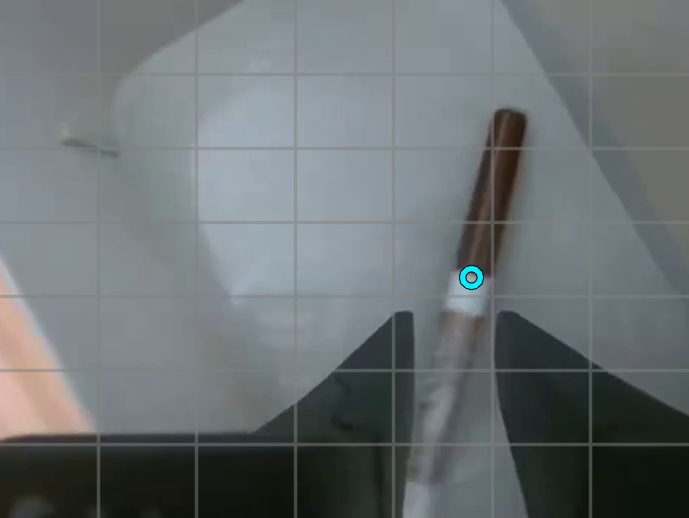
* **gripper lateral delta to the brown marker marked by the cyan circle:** Right: 0.006 m.
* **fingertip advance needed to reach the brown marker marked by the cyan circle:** 0.025 m.
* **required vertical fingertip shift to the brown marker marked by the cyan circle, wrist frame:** Up: 0.003 m.
